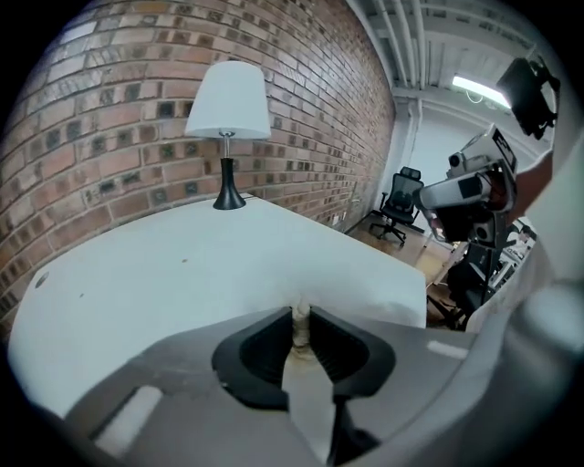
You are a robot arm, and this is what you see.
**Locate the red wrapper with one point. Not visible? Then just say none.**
none

**Tell me the distance between the camera and the point at column 412, row 233. Roughly is fine. Say it as you would aloud.**
Ninety-one inches.

**Estimate how far from the lens the white-shaded lamp is. Roughly is fine. Say it as you would aloud. Not visible? Then just say none.**
Nine inches.

